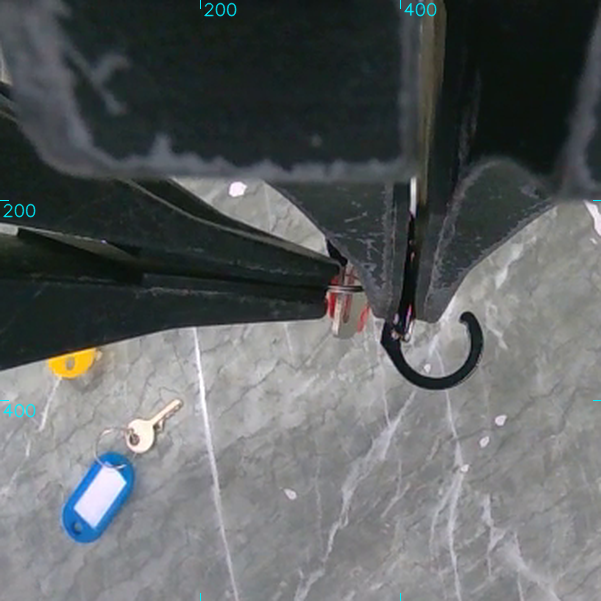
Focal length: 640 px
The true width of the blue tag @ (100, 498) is two centimetres.
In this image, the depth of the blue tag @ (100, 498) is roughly twenty-nine centimetres.
